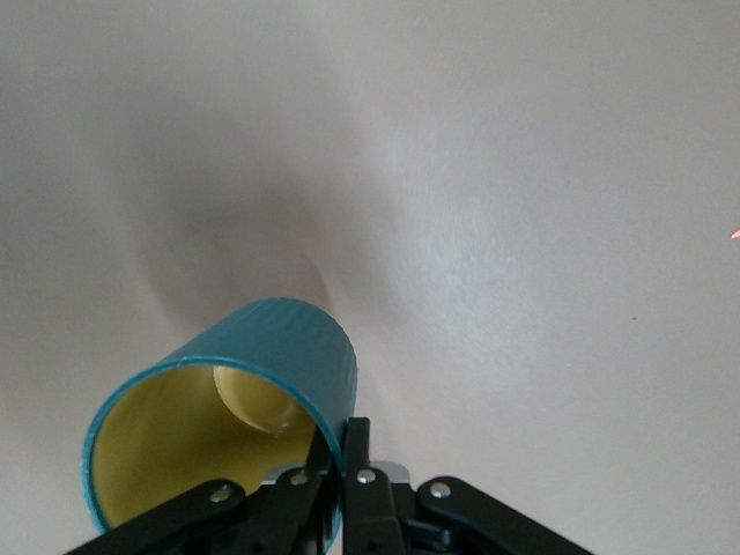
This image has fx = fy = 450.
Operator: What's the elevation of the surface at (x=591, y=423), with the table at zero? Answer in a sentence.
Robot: Measured up from the table, the surface at (x=591, y=423) is at 0.0 cm.
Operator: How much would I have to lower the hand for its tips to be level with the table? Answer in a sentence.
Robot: To bring its tips level with the table, the hand must descend 11.3 cm.
